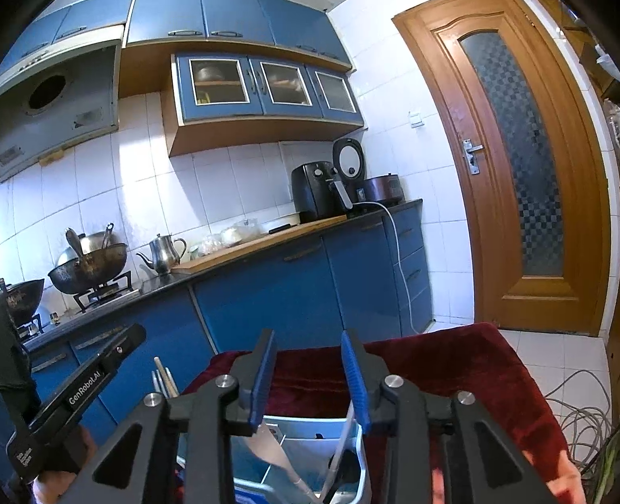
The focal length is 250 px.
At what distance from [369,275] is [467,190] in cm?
69.7

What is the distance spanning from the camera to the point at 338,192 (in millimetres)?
1084

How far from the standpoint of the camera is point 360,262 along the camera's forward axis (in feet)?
3.198

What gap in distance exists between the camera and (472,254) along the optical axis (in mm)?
1117

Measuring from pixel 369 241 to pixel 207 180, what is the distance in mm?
811

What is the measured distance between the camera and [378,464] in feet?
0.580

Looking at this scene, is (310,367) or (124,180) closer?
(310,367)

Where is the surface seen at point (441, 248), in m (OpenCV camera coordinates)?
(0.757, -0.030, 1.281)

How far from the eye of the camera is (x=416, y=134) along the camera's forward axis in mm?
1186

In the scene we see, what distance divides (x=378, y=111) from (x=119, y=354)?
1.598 metres

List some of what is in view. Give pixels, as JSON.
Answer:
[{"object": "wooden spatula", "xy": [274, 446]}]

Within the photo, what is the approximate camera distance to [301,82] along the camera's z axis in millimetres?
1096

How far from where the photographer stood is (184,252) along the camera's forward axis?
3.114 ft

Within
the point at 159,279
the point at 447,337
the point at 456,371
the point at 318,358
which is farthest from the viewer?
the point at 159,279

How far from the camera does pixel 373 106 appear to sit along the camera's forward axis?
1.311m

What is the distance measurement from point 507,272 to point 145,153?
1.871 meters

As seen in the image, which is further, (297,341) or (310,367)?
(297,341)

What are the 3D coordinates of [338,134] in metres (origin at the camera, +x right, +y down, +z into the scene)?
(0.187, -0.770, 1.490)
